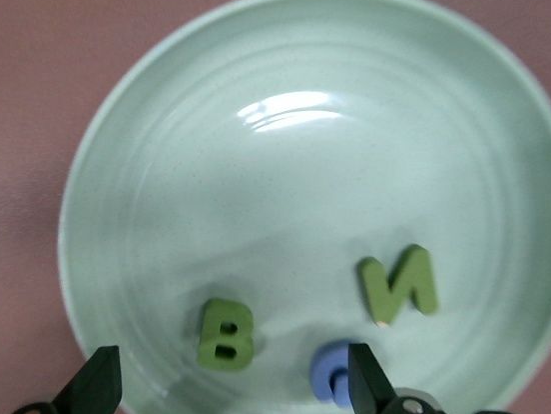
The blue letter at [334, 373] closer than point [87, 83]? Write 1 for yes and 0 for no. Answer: 0
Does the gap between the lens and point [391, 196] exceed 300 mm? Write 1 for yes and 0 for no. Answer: 0
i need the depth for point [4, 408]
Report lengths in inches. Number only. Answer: 7.0
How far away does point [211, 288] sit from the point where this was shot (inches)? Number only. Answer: 6.6
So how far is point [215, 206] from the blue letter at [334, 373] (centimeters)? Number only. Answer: 9.4
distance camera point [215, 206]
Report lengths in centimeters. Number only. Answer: 16.1
